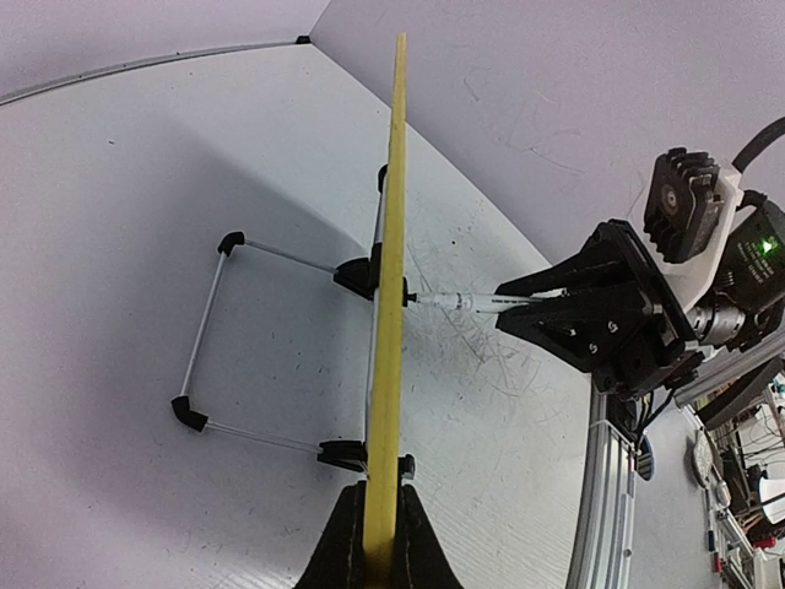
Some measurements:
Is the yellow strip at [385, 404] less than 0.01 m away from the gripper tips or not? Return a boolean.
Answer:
false
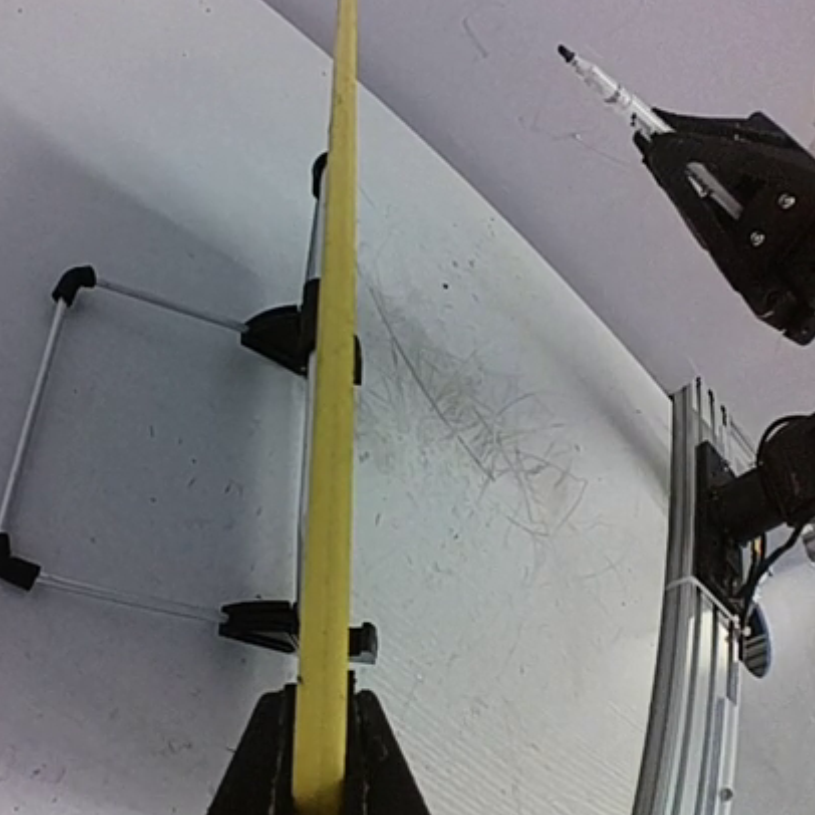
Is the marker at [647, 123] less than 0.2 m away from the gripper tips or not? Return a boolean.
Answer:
false
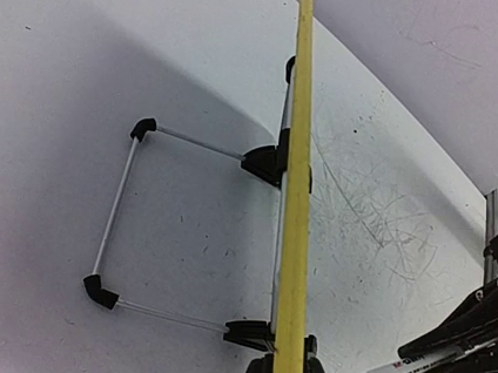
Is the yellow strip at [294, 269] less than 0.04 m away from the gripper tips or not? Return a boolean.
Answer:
true
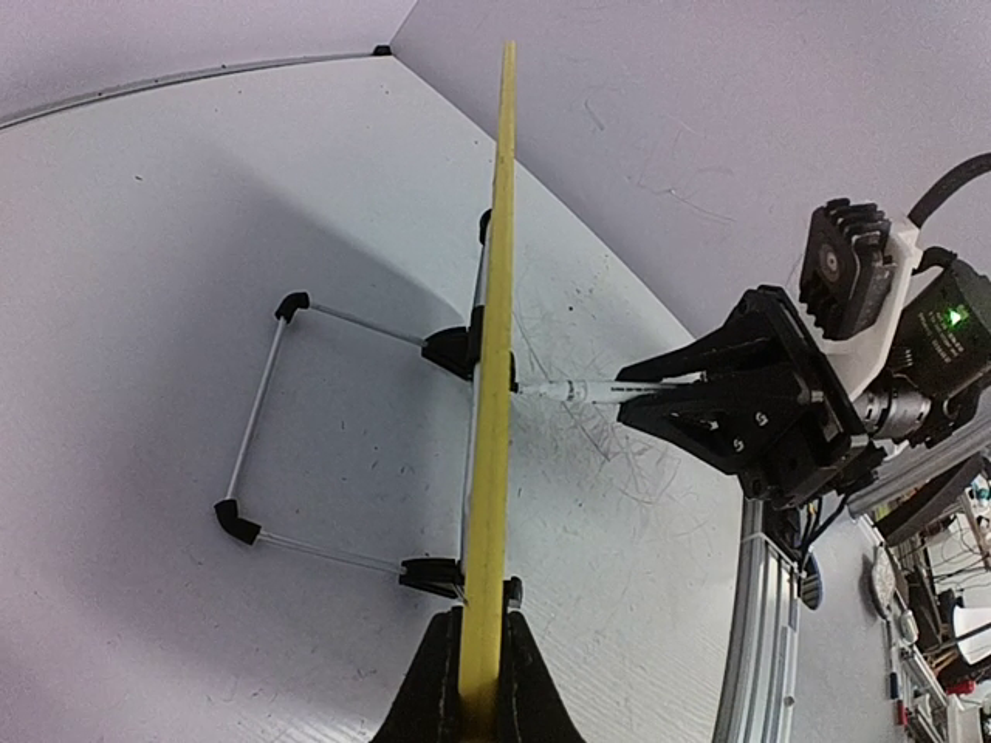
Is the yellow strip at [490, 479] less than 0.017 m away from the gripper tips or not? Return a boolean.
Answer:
false
